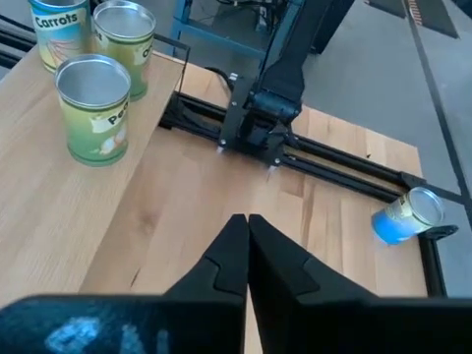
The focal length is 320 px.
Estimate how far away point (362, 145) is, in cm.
71.2
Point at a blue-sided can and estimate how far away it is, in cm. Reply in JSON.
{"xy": [414, 214], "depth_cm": 51.3}
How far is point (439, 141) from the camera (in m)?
2.248
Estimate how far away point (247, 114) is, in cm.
58.4
